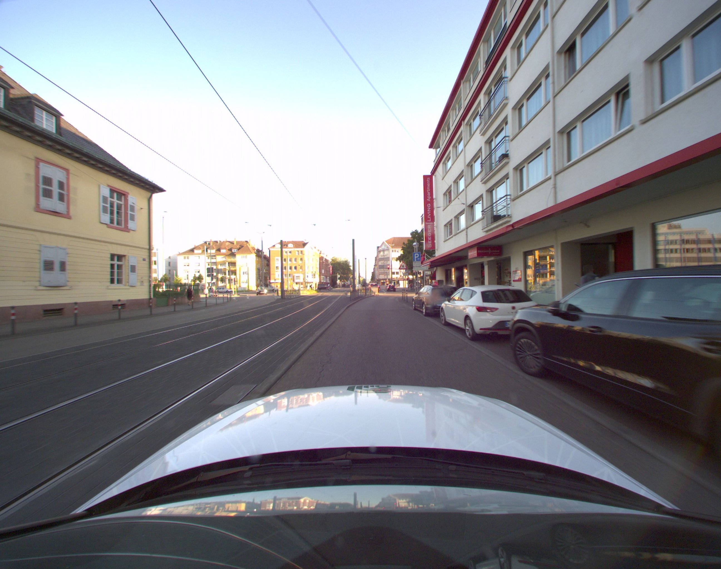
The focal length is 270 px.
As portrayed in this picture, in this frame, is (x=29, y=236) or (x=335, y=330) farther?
(x=29, y=236)

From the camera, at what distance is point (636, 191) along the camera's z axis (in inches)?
233

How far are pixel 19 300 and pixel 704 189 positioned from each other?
24085 mm

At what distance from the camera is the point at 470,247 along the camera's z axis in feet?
48.9

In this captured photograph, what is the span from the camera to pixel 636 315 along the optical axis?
8.91ft

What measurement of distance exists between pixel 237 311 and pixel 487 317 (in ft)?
50.1

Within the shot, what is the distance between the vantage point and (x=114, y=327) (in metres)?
11.2

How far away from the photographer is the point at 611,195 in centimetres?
623

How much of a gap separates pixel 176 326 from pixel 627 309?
501 inches

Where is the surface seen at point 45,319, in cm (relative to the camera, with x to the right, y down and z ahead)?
(-1564, 178, 1318)

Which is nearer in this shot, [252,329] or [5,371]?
[5,371]

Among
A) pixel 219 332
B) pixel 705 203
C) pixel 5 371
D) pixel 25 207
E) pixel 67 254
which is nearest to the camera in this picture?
pixel 5 371

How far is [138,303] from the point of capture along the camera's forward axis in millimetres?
18795

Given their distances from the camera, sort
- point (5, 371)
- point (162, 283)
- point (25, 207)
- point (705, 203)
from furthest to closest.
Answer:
1. point (162, 283)
2. point (25, 207)
3. point (705, 203)
4. point (5, 371)

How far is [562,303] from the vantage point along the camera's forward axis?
3723 mm

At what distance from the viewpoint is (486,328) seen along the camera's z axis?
6.62 metres

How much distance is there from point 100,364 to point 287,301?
19851mm

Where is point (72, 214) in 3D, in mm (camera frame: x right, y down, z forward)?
(-16026, -3683, 14734)

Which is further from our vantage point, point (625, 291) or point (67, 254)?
point (67, 254)

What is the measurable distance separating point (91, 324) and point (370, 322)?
12.5 m

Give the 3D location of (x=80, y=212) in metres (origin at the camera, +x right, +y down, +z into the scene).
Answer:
(-16.03, -3.93, 15.15)

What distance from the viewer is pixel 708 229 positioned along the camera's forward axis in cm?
697

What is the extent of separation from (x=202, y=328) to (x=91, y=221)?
13.0 m
